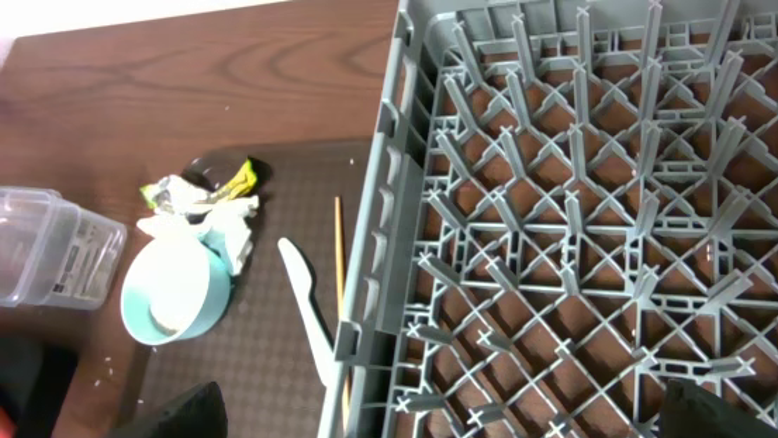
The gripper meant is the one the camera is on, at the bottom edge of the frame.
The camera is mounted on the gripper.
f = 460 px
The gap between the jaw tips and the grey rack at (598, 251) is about 314 millimeters.
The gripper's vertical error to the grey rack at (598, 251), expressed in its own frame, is 87 millimeters down.
